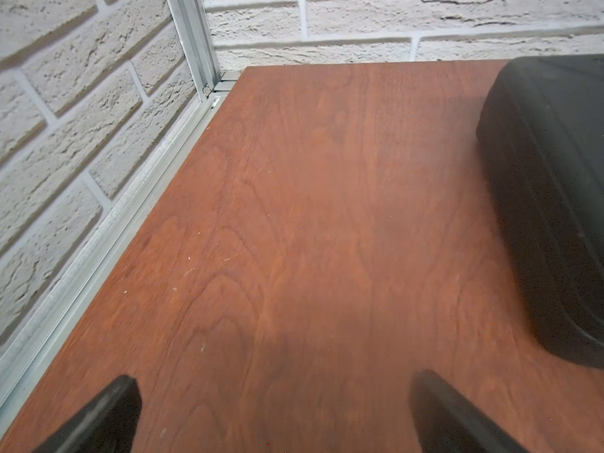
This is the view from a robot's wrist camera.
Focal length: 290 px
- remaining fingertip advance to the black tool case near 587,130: 9.0cm.
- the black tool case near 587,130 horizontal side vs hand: Right.
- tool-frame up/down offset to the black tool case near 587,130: Up: 5.9cm.
